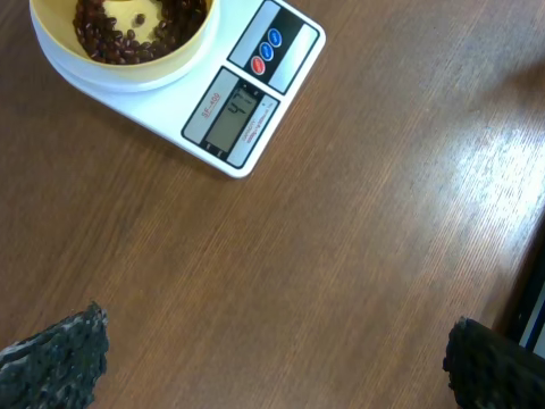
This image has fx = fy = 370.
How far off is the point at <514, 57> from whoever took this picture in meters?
0.346 meters
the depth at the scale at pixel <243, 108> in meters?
0.302 meters
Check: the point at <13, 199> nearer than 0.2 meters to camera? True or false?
False
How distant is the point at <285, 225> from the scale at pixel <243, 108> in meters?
0.102 meters
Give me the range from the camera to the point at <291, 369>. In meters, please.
0.296 meters
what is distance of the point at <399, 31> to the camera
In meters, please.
0.341 meters
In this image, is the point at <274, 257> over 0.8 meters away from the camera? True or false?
False
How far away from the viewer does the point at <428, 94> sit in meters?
0.335 meters
